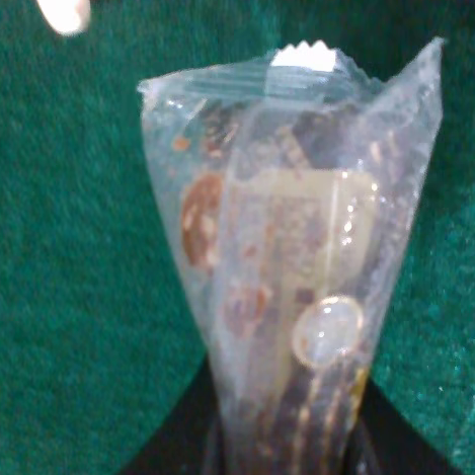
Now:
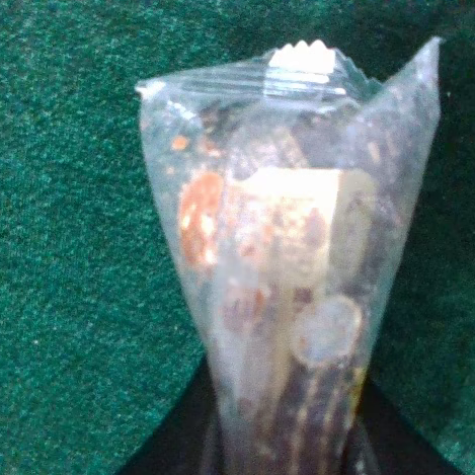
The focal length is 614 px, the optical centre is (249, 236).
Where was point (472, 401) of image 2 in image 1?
[394, 344]
